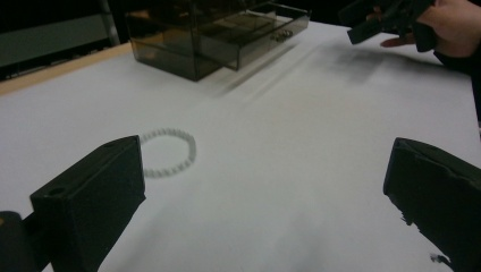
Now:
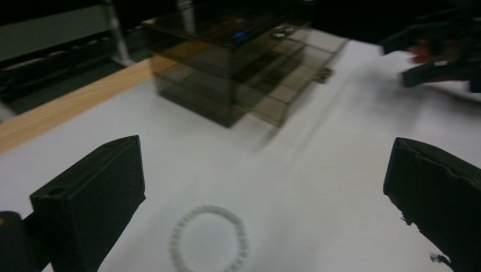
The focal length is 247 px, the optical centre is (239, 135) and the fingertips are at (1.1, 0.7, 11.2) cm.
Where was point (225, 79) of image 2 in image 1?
[188, 32]
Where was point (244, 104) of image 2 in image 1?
[207, 56]
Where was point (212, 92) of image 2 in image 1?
[179, 47]
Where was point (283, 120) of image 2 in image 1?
[239, 65]
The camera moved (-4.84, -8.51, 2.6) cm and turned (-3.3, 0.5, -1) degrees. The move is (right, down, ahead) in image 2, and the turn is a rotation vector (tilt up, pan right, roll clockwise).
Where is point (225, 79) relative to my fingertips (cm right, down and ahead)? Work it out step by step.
Match in image 1: (188, 32)
Lens distortion: small
Corrected for the turn = (188, 32) rotated by (3.3, -0.5, 1) degrees = (186, 14)
Shift in y = 14 - 79 = -65 px
Pixels from centre = 14 - 135 = -121 px
Depth = (focal length * move down - pixels from centre * move ahead) / shift = (247 * (-8.51) - (-121) * 2.6) / (-65) = (-2101.97 - (-314.6)) / (-65) = -1787.37 / (-65) = 27.5 cm
Right of the camera = (x - centre x) * depth / focal length = (225 - 239) * 27.5 / 247 = -1.6 cm
Down from the camera = (y - centre y) * depth / focal length = (79 - 135) * 27.5 / 247 = -6.2 cm
Offset = (right, down, depth) - fingertips = (-1.6, -6.2, 27.5) - (1.1, 0.7, 11.2) = (-2.7, -6.9, 16.3) cm
Is that point where the fingertips would close? no
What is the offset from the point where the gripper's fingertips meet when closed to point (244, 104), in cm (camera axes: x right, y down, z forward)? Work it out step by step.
Match in image 1: (207, 56)
Lens distortion: small
Corrected for the turn = (207, 56) rotated by (3.3, -0.5, 1) degrees = (206, 39)
Shift in y = 39 - 104 = -65 px
Pixels from centre = 39 - 135 = -96 px
Depth = (focal length * move down - pixels from centre * move ahead) / shift = (247 * (-8.51) - (-96) * 2.6) / (-65) = (-2101.97 - (-249.6)) / (-65) = -1852.37 / (-65) = 28.5 cm
Right of the camera = (x - centre x) * depth / focal length = (244 - 239) * 28.5 / 247 = 0.6 cm
Down from the camera = (y - centre y) * depth / focal length = (104 - 135) * 28.5 / 247 = -3.6 cm
Offset = (right, down, depth) - fingertips = (0.6, -3.6, 28.5) - (1.1, 0.7, 11.2) = (-0.5, -4.3, 17.3) cm
Is that point where the fingertips would close? no
